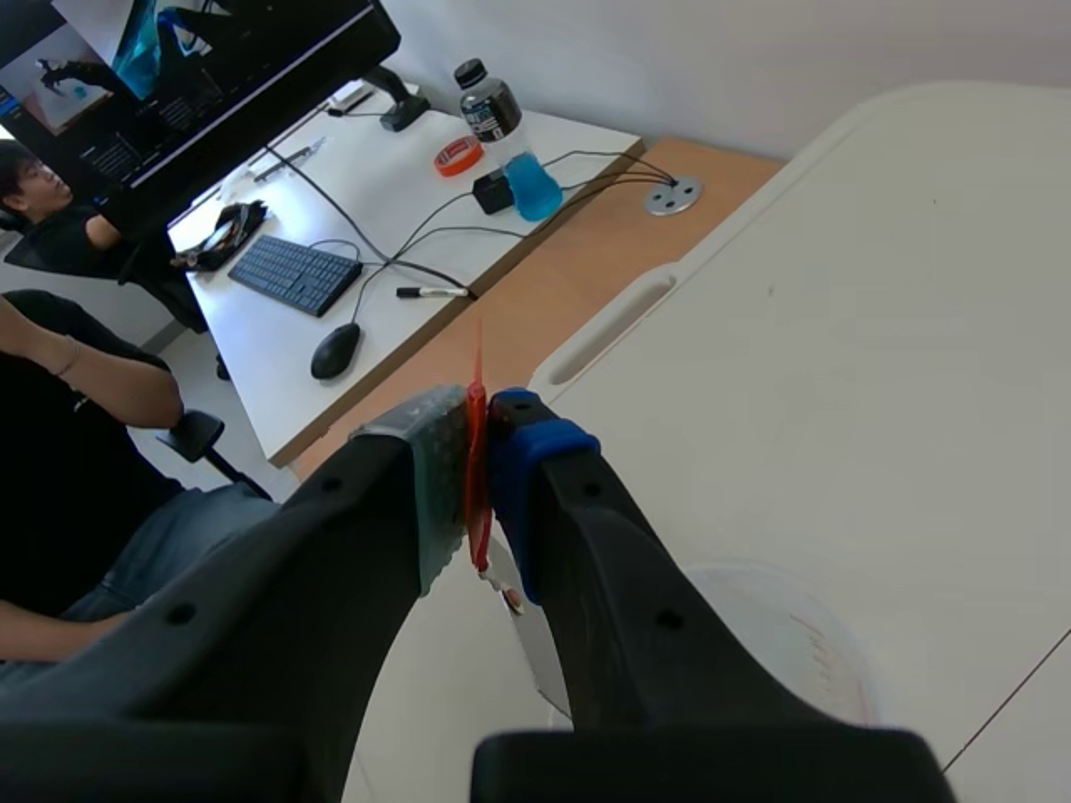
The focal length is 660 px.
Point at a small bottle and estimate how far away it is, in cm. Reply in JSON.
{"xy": [492, 112], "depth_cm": 83.8}
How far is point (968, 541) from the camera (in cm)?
25.4
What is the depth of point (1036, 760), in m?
0.207
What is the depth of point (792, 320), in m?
0.360
